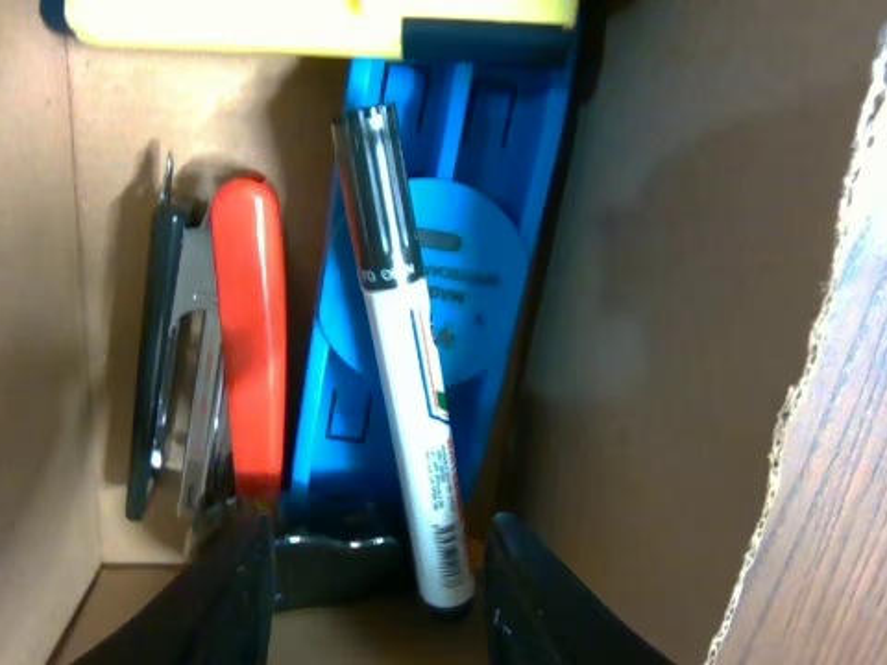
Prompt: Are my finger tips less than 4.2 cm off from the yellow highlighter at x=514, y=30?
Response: no

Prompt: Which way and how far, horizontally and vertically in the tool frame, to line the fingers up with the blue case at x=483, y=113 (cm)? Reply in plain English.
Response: It's 2.6 cm to the right and 5.7 cm up in the gripper's frame.

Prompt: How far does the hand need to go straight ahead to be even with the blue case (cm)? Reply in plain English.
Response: About 7.6 cm along the axis.

